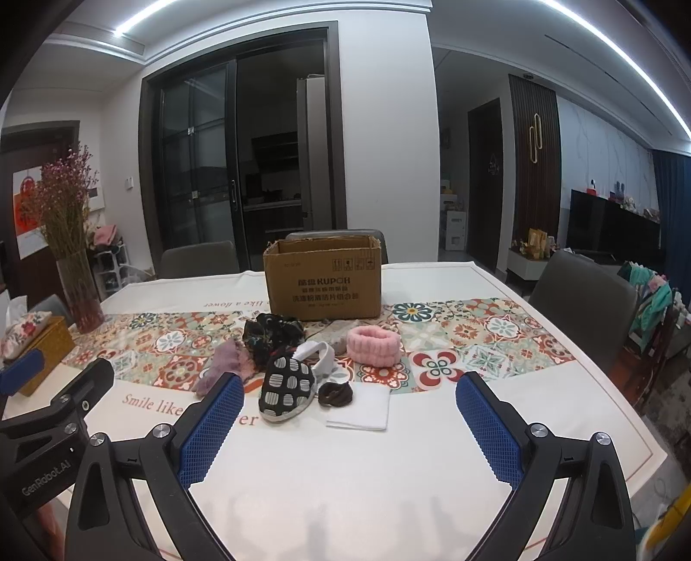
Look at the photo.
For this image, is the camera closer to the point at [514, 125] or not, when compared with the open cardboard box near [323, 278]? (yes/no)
no
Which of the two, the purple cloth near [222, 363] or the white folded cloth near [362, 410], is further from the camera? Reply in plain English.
Seen from the camera, of the purple cloth near [222, 363] and the white folded cloth near [362, 410] the further one is the purple cloth.
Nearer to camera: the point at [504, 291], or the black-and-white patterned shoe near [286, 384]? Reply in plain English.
Of the point at [504, 291] and the black-and-white patterned shoe near [286, 384], the shallower in depth is the black-and-white patterned shoe near [286, 384].
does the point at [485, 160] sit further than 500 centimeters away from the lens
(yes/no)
no
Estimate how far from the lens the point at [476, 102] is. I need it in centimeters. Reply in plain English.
The distance from the camera to the point at [476, 102] is 247.1 centimeters.
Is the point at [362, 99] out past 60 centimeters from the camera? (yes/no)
yes
